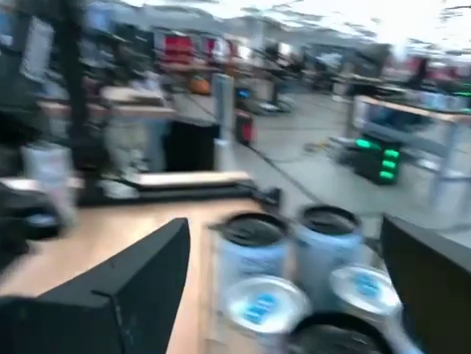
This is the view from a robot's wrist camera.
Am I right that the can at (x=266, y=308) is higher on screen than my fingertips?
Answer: nope
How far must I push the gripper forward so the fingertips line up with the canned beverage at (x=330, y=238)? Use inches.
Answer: 5.0 inches
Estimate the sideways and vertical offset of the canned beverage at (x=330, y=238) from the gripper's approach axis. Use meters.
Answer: 0.048 meters to the right, then 0.077 meters down
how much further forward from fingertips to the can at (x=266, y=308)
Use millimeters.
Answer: 68 millimeters
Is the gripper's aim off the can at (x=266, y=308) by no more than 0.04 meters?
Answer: nope
